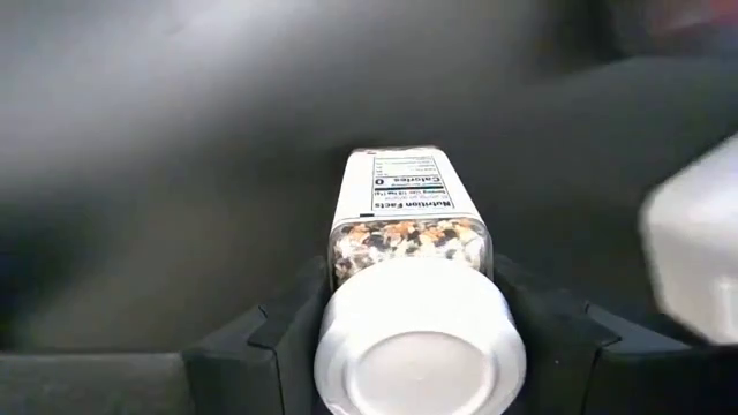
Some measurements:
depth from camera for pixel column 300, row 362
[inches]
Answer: 3 in
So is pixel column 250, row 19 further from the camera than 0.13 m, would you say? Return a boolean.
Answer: True
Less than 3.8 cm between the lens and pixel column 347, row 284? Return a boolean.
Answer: False
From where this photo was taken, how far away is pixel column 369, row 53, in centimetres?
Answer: 19 cm
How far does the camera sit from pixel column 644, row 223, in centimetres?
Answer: 27 cm
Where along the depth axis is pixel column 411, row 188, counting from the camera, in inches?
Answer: 4 in
